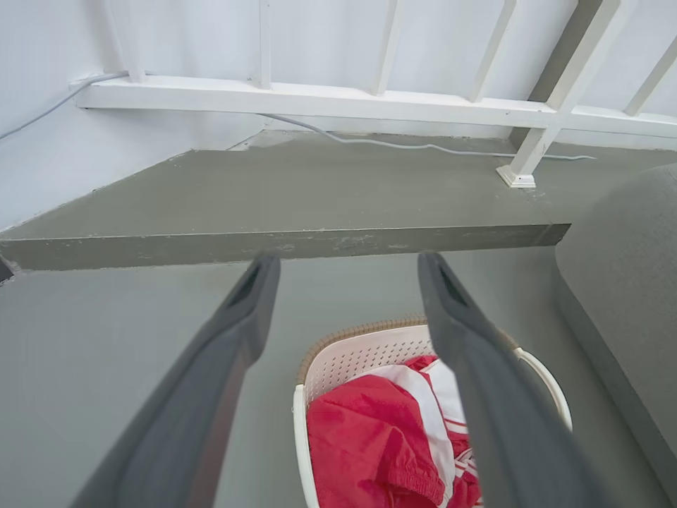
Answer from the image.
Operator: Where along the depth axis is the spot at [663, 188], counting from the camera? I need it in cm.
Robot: 44.2
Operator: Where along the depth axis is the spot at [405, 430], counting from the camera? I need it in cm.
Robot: 42.2
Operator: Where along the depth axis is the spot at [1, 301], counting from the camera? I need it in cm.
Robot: 51.1
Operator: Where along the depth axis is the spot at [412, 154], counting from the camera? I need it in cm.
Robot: 82.1
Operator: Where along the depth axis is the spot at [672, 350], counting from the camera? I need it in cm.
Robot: 40.8
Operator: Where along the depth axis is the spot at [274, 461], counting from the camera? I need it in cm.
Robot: 43.7
